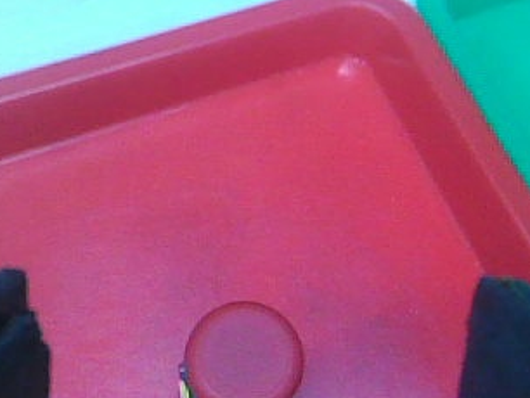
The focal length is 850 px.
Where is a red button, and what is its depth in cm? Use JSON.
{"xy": [243, 355], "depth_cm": 27.0}
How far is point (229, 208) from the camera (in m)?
0.378
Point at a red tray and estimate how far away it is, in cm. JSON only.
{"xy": [293, 156], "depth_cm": 39.4}
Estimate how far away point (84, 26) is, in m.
0.426
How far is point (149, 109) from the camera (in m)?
0.397
